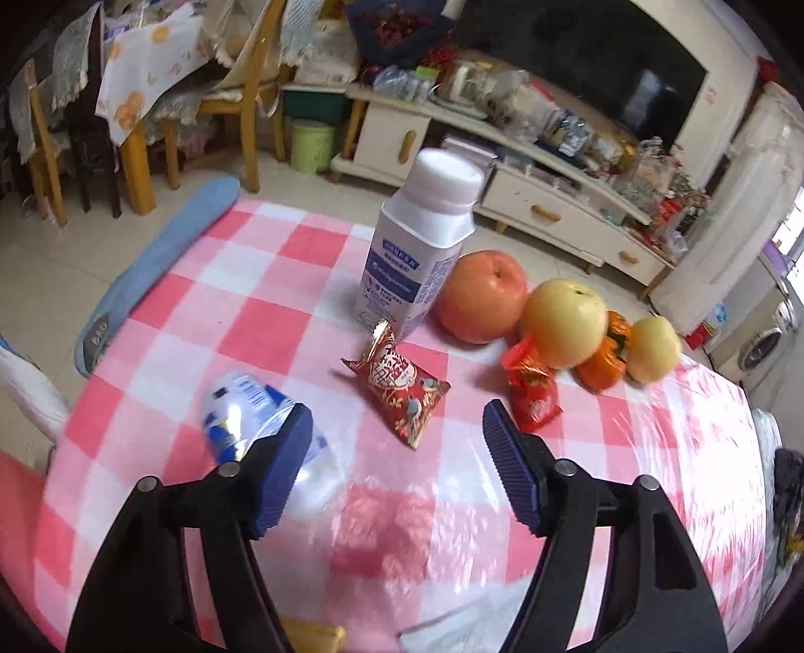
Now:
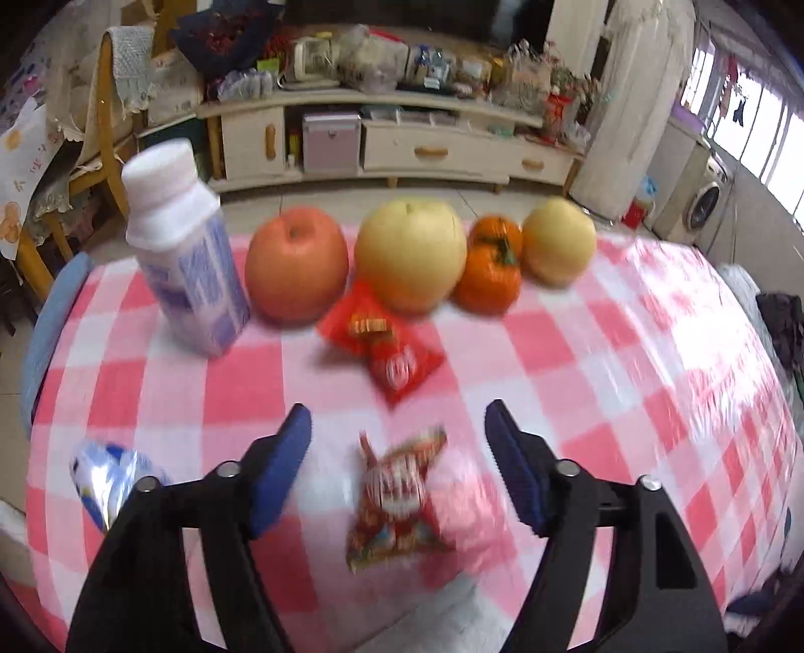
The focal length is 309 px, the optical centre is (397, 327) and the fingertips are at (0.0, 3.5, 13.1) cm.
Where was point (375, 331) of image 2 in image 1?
[540, 376]
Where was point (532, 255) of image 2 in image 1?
[632, 354]
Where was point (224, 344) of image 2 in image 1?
[403, 336]
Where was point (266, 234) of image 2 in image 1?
[479, 264]
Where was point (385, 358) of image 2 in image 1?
[535, 398]
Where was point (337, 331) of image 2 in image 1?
[515, 365]
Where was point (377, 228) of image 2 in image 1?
[556, 297]
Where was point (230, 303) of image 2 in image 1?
[429, 306]
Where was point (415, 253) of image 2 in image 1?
[577, 329]
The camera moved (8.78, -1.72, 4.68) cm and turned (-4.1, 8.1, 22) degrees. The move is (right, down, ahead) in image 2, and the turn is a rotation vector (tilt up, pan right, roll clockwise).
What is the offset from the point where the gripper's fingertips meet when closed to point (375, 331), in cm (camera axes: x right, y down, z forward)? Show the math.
In image 1: (540, 376)
Lens distortion: too large to triangulate
Depth by eye ≈ 17.1 cm
Right of the camera = (x - centre x) × depth / focal length = (375 - 397) × 17.1 / 309 = -1.2 cm
Down from the camera = (y - centre y) × depth / focal length = (331 - 327) × 17.1 / 309 = 0.2 cm
From the fingertips = (right, down, depth) - fingertips = (-1.2, 0.2, 17.1) - (0.0, 3.5, 13.1) = (-1.2, -3.3, 4.0) cm
Is that point where the fingertips would close? no
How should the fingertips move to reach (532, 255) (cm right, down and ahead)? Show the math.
In image 1: (632, 354)
Lens distortion: too large to triangulate
Depth by eye ≈ 26.1 cm
Right of the camera ≈ 12.6 cm
Down from the camera ≈ -6.7 cm
From the fingertips = (right, down, depth) - fingertips = (12.6, -6.7, 26.1) - (0.0, 3.5, 13.1) = (12.6, -10.2, 13.0) cm
Is that point where the fingertips would close? no
